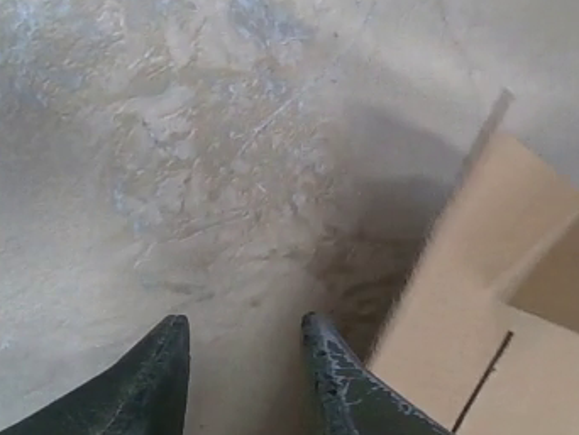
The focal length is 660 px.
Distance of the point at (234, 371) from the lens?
0.227 m or so.
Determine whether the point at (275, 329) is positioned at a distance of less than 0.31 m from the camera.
yes
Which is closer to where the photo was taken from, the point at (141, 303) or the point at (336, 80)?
That would be the point at (141, 303).
